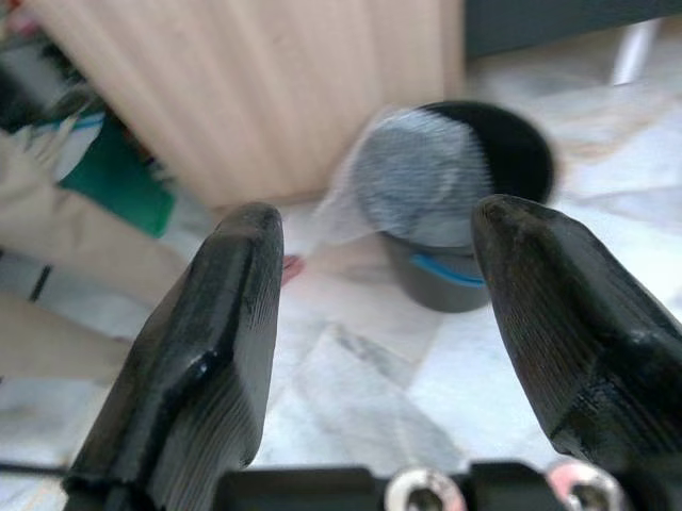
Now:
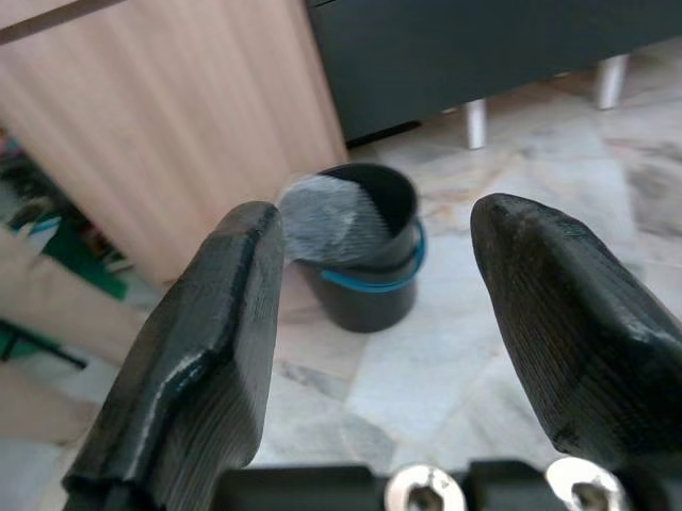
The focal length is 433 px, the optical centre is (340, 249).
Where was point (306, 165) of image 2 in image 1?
[404, 93]
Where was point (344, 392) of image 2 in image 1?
[407, 378]
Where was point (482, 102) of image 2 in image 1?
[654, 22]
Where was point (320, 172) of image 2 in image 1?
[420, 107]
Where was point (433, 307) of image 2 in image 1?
hidden
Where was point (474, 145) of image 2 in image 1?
[620, 79]
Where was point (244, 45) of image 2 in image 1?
out of view
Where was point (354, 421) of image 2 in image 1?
[414, 415]
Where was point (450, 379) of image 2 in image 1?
hidden
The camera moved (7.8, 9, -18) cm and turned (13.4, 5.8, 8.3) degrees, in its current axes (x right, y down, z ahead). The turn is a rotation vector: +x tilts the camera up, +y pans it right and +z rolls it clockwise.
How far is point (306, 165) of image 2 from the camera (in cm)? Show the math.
Match in image 1: (404, 93)
Lens distortion: small
Corrected for the turn = (404, 93) rotated by (-13.4, -5.8, -8.3) degrees = (343, 197)
Shift in x = 343 − 306 = 37 px
Pixels from centre = 343 − 340 = 3 px
Depth = (focal length × move right − pixels from centre × move ahead) ÷ shift = (433 × 7.8 − 3 × (-18)) ÷ 37 = (3377.4 − (-54)) ÷ 37 = 3431.4 ÷ 37 = 92.7 cm
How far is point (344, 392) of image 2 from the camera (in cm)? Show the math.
Match in image 1: (407, 378)
Lens distortion: small
Corrected for the turn = (407, 378) rotated by (-13.4, -5.8, -8.3) degrees = (394, 487)
Shift in y = 487 − 392 = 95 px
Pixels from centre = 487 − 249 = 238 px
Depth = (focal length × move down − pixels from centre × move ahead) ÷ shift = (433 × 9 − 238 × (-18)) ÷ 95 = (3897 − (-4284)) ÷ 95 = 8181 ÷ 95 = 86.1 cm
